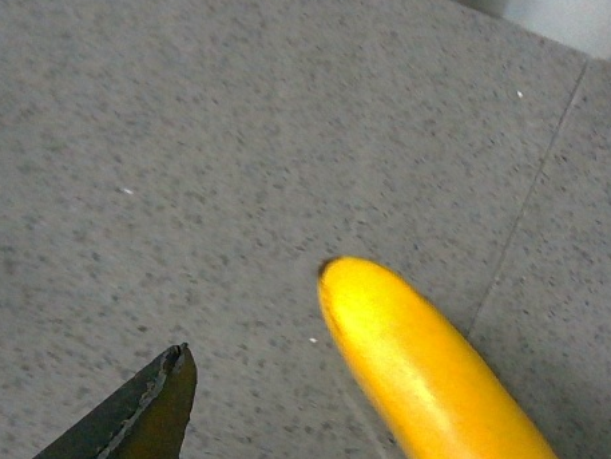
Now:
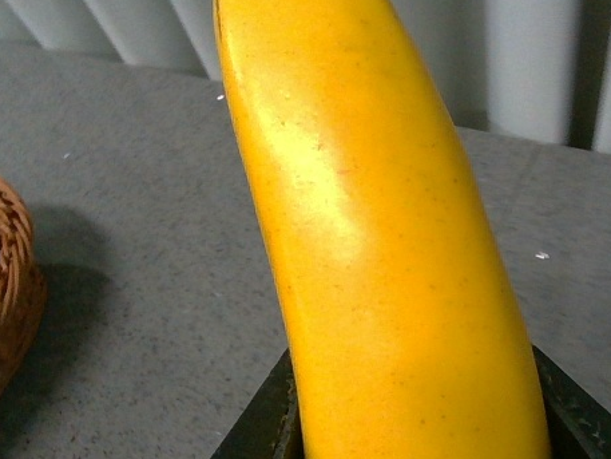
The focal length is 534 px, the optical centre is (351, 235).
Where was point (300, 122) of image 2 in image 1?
moved
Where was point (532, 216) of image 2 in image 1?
[588, 147]
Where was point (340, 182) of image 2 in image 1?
moved
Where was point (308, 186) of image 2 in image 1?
moved
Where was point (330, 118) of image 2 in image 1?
moved
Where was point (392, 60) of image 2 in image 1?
moved
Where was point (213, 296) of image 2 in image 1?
[118, 192]
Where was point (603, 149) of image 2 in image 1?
out of view
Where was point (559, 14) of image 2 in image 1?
out of view
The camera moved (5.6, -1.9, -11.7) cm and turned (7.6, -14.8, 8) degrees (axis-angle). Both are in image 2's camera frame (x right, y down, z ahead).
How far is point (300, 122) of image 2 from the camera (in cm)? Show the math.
Same point in image 1: it moved, so can't triangulate
Depth by eye ≈ 7.7 cm
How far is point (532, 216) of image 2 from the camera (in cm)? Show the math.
Same point in image 1: (588, 147)
Lens distortion: small
Without the rotation = (588, 147) rotated by (-7.6, 14.8, -8) degrees = (759, 163)
Disparity in x = 759 - 532 = 227 px
Pixels from centre = 759 - 351 = 408 px
Depth = (focal length · move right - pixels from centre · move ahead) / disparity = (534 · 5.6 - 408 · (-11.7)) / 227 = (2990.4 - (-4773.6)) / 227 = 7764 / 227 = 34.2 cm
